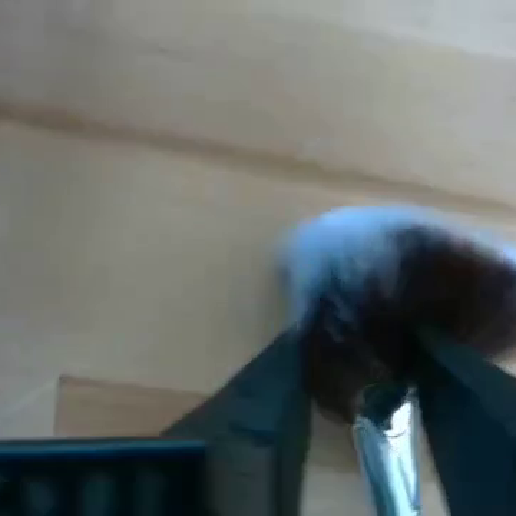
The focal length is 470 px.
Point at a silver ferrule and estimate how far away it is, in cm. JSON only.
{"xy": [384, 437], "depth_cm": 9.2}
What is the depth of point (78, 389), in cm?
9.9
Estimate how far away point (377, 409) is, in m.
0.092
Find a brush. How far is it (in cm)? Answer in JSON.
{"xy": [394, 273], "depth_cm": 9.0}
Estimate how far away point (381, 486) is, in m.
0.093
